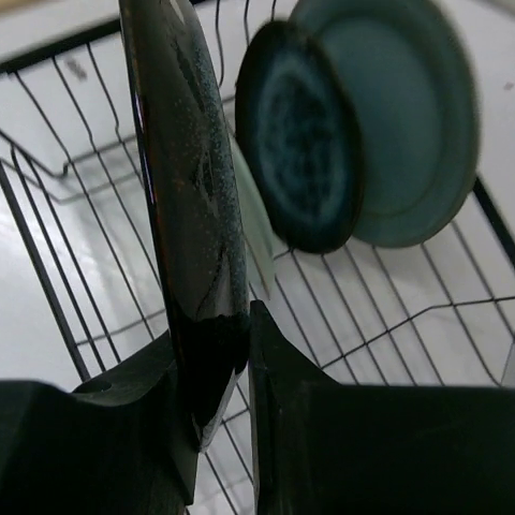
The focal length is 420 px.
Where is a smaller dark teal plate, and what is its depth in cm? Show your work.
Pixel: (298, 134)
Endpoints: (256, 33), (343, 242)
Size in the image = sqrt((343 - 256)^2 + (242 - 33)^2) = 226 px
Real size: about 18.9 cm
Distance = focal length * real size / size in the image = 420 * 18.9 / 226 = 35.1 cm
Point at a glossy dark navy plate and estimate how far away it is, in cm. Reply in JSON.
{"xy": [189, 181], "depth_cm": 9.2}
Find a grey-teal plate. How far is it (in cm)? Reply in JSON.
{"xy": [412, 118], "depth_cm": 30.3}
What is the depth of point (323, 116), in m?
0.33
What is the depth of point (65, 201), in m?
0.42
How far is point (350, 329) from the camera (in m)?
0.43
